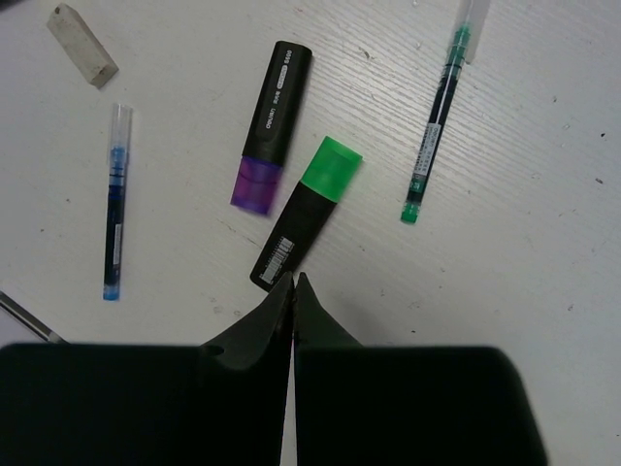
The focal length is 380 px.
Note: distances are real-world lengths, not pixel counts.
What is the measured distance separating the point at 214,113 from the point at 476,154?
0.552 ft

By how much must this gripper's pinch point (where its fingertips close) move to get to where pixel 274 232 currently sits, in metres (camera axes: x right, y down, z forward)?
(-0.017, -0.021, 0.094)

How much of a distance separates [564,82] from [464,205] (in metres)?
0.085

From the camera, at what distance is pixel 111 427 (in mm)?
29

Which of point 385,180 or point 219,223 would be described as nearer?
point 385,180

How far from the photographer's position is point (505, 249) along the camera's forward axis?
224mm

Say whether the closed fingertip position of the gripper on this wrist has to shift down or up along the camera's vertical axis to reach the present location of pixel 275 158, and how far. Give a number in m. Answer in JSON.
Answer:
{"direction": "up", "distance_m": 0.066}

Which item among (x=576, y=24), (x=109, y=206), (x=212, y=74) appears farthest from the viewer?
(x=109, y=206)

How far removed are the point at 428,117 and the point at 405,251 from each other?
82 mm

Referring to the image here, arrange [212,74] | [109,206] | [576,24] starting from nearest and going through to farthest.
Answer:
[576,24] < [212,74] < [109,206]

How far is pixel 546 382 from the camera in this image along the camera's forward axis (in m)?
0.228

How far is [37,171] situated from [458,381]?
0.346m

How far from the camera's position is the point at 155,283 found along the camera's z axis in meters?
0.278

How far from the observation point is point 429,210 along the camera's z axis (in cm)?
23.1

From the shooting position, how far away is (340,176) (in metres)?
0.228

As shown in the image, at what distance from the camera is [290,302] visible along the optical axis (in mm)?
117

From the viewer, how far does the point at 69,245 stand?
0.290m

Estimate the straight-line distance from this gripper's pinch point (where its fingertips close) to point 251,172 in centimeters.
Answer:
10.9

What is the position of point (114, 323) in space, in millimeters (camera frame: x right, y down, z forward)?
(-151, 65, 290)

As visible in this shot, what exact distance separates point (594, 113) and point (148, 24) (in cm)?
28.2

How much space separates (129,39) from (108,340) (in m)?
0.222

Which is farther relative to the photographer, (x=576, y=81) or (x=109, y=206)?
(x=109, y=206)

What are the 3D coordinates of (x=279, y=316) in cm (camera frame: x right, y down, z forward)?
(-0.8, 2.0, 10.1)

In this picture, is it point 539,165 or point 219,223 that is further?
point 219,223

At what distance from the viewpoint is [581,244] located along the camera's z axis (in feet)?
0.707

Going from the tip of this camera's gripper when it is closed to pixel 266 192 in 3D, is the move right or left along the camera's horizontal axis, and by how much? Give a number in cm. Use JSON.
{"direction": "left", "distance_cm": 2.2}

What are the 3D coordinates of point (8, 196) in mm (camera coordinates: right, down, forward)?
(-239, -33, 297)
